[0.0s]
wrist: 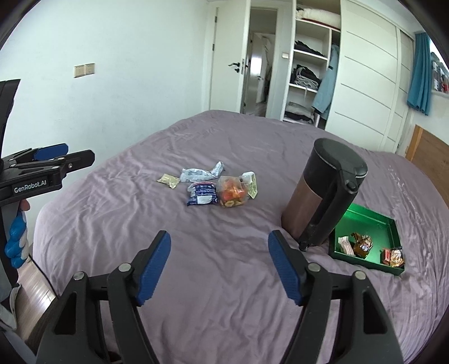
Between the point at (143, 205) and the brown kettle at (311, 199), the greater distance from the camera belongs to the point at (143, 205).
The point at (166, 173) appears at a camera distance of 526 mm.
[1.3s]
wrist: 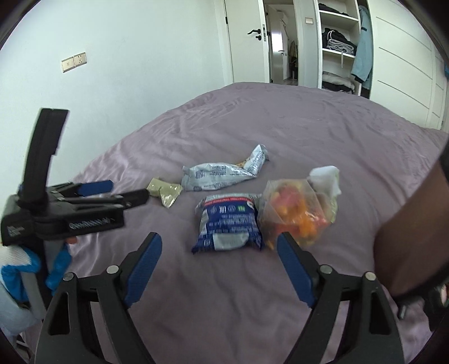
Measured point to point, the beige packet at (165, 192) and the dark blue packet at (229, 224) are 113 mm apart.
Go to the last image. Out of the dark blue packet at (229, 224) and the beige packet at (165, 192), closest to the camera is the dark blue packet.
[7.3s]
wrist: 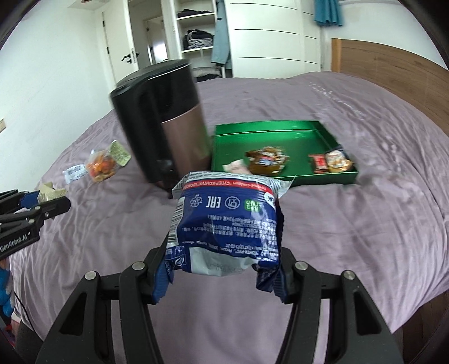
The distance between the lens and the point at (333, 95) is 625 mm.
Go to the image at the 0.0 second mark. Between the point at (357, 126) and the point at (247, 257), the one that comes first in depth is the point at (247, 257).
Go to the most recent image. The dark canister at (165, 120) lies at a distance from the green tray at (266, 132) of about 301 mm.
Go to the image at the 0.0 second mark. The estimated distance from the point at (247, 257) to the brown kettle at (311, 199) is 171 mm.
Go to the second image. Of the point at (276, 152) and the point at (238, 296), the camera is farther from the point at (276, 152).
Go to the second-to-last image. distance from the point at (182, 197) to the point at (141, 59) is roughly 1259 mm
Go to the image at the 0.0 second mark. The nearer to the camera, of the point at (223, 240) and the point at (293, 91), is the point at (223, 240).
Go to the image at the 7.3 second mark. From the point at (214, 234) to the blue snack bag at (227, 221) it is 9 mm.
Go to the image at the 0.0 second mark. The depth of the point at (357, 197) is 484 mm.
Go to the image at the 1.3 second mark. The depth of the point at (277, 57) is 2462 mm.
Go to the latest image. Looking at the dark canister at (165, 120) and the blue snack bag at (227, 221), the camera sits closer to the blue snack bag.
